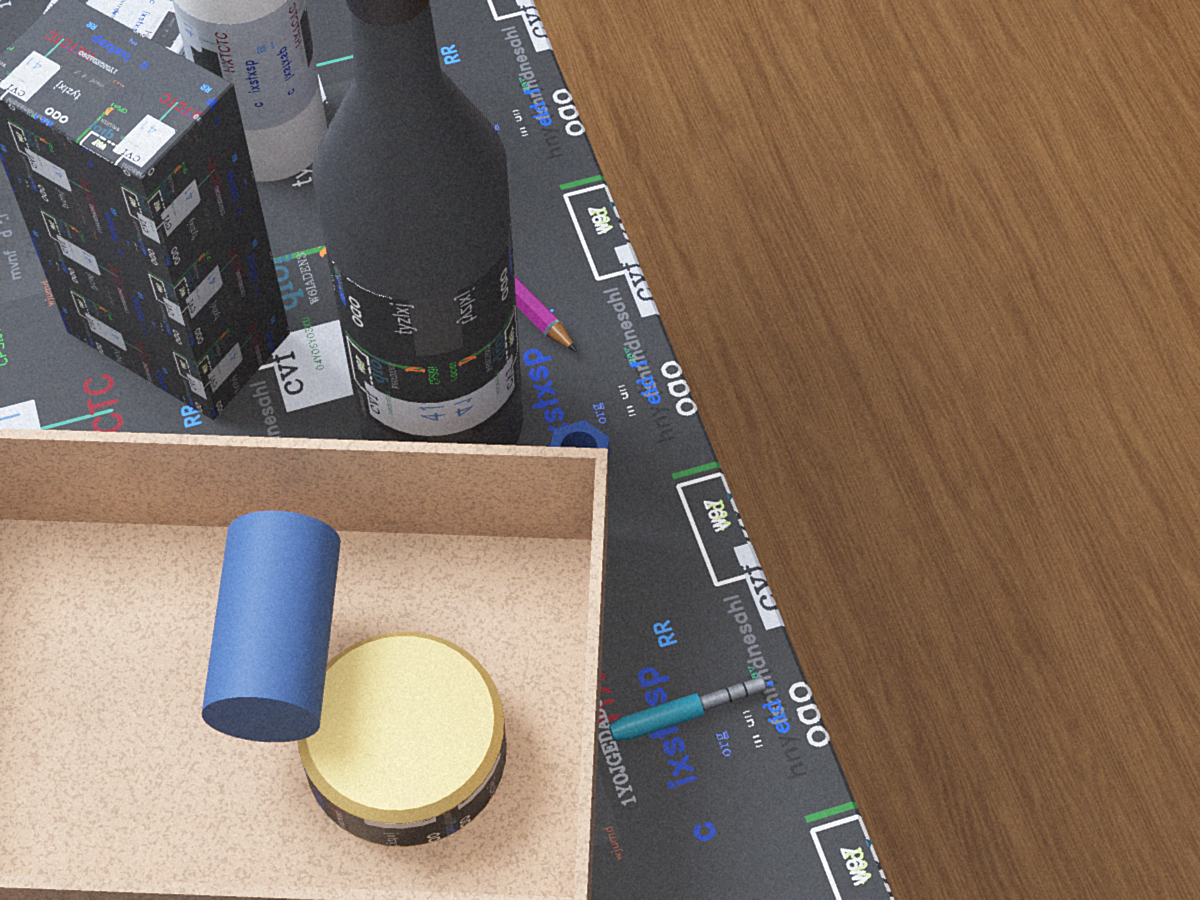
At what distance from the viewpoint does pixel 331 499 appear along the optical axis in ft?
3.12

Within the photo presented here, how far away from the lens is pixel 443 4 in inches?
44.90

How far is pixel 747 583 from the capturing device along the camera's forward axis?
96.6 centimetres

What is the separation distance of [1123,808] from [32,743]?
121.2cm

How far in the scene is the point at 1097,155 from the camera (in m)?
2.27

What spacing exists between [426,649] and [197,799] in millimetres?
115

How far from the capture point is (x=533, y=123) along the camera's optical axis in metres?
1.10

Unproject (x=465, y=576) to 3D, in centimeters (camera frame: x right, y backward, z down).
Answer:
(-5.9, -96.5, 5.6)

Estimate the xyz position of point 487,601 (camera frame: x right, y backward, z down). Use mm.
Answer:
(-49, -959, 67)

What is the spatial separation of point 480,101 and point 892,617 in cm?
100.2

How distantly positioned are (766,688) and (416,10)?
338 millimetres

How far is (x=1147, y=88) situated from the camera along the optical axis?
2312mm

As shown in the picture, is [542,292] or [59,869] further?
[542,292]

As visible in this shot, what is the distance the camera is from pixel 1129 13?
93.14 inches

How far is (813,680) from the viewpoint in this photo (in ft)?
6.44

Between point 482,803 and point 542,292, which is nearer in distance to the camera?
point 482,803

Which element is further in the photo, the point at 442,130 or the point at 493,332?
the point at 493,332
